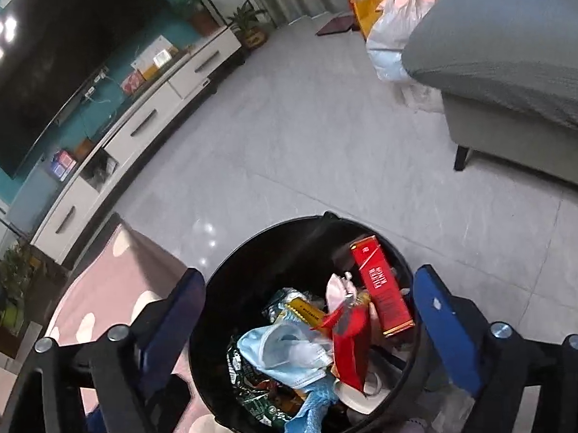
### Planning a pinch grasp on the red carton seen at (379, 288): how wide is it, in cm?
approx. 2.4 cm

### What's the camera's distance to the red carton seen at (379, 288), in cm?
approx. 21.2 cm

